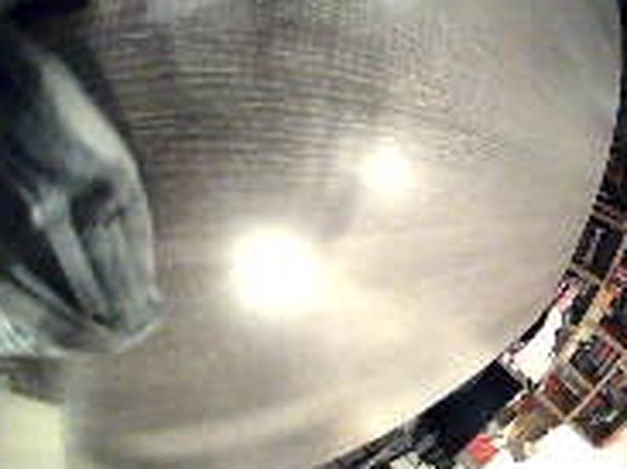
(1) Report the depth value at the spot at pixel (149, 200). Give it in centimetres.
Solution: 8.1
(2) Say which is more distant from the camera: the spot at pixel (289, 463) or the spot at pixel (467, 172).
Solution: spot at pixel (289, 463)
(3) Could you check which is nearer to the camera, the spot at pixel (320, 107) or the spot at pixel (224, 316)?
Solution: spot at pixel (320, 107)
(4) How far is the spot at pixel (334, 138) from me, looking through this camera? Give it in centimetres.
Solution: 9.5
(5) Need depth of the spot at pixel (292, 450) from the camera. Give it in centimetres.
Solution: 19.4
